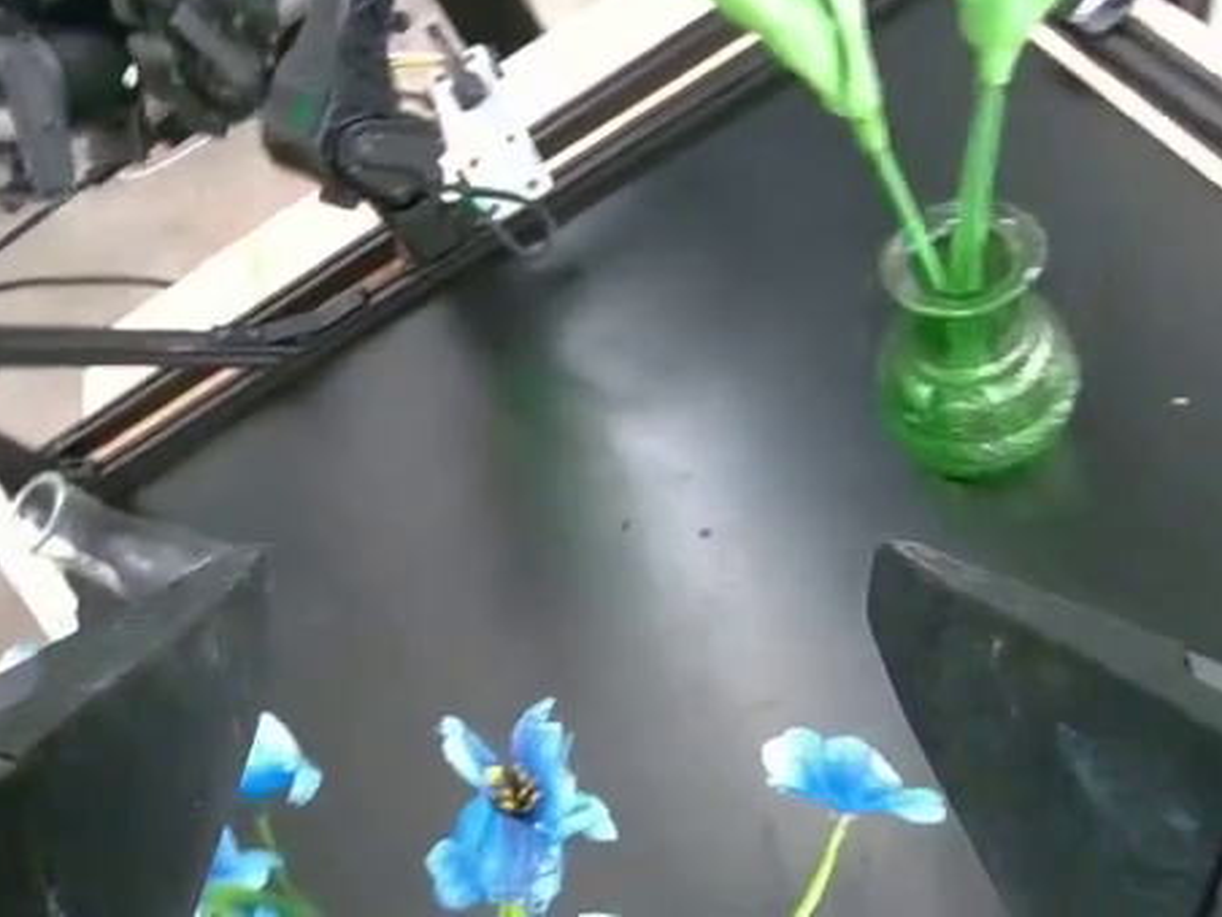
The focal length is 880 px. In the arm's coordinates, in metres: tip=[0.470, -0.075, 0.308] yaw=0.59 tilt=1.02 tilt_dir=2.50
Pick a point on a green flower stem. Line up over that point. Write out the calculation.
Green flower stem: at (831, 861)
Going straight down, the gripper lands at: (799, 768)
Gap right in the picture ≈ -0.028 m, ignoring height (the point only appears right of the landing spot because of the viewpoint)
Gap up in the picture ≈ 0.003 m
Picture right, in the arm's axes = (cos(yaw), sin(yaw)) = (cos(0.59), sin(0.59)) = (0.831, 0.556)
Picture up, in the arm's axes = (-sin(yaw), cos(yaw)) = (-0.556, 0.831)
Move = gap right × picture right + gap up × picture up = -0.028 × (0.831, 0.556) + 0.003 × (-0.556, 0.831) = (-0.025, -0.013) m
New position = tip + move = (0.470, -0.075) + (-0.025, -0.013) = (0.445, -0.088) m
Distance to move = √((-0.025)² + (-0.013)²) = 0.028 m
Already lined up (within 0.02 m)? 0.028 ≥ 0.02, so no
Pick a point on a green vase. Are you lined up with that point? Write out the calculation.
Green vase: at (974, 361)
Going straight down, the gripper lands at: (799, 768)
Gap right in the picture ≈ 0.071 m
Gap up in the picture ≈ 0.160 m
Picture right, in the arm's axes = (cos(yaw), sin(yaw)) = (cos(0.59), sin(0.59)) = (0.831, 0.556)
Picture up, in the arm's axes = (-sin(yaw), cos(yaw)) = (-0.556, 0.831)
Move = gap right × picture right + gap up × picture up = 0.071 × (0.831, 0.556) + 0.160 × (-0.556, 0.831) = (-0.030, 0.172) m
New position = tip + move = (0.470, -0.075) + (-0.030, 0.172) = (0.440, 0.097) m
Distance to move = √((-0.030)² + 0.172²) = 0.175 m
Lined up (within 0.02 m)? 0.175 ≥ 0.02, so no
